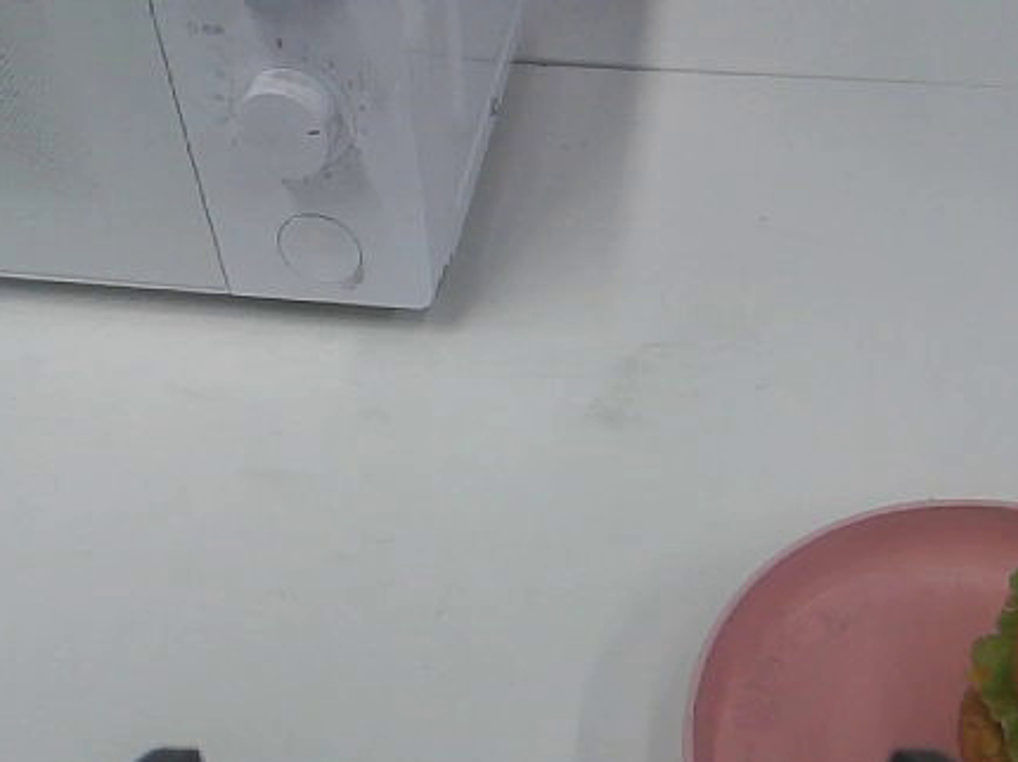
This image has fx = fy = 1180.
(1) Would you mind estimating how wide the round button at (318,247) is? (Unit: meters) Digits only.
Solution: 0.035
